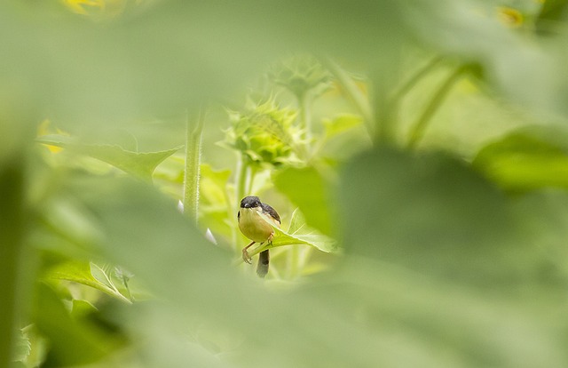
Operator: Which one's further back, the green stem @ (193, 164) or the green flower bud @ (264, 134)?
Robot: Farther: the green flower bud
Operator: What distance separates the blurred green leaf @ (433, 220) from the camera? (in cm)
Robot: Around 74.1 cm.
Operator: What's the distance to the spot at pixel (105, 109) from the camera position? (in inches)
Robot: The spot at pixel (105, 109) sits about 24.8 in away.
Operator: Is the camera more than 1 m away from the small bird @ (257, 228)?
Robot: yep
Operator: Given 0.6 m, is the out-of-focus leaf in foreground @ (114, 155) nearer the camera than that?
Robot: nope
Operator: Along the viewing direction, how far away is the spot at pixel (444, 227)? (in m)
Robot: Depth: 0.740 m.
